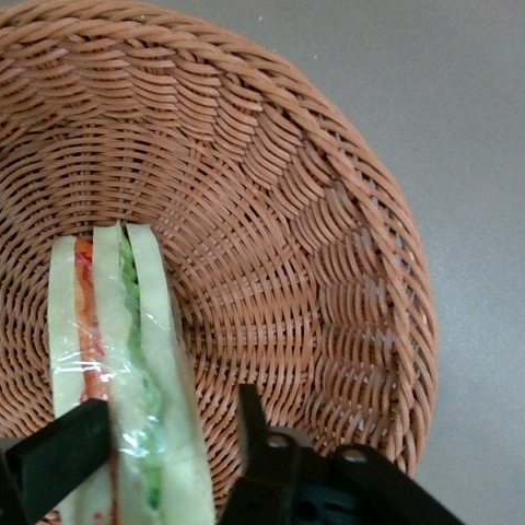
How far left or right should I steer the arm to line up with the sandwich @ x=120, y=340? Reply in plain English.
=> The TCP must translate sideways to align with the sandwich @ x=120, y=340, by 0.8 inches left.
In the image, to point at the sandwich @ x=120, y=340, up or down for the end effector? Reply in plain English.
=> As shown by the wrist cam, the gripper reaches the sandwich @ x=120, y=340 in aim by moving up.
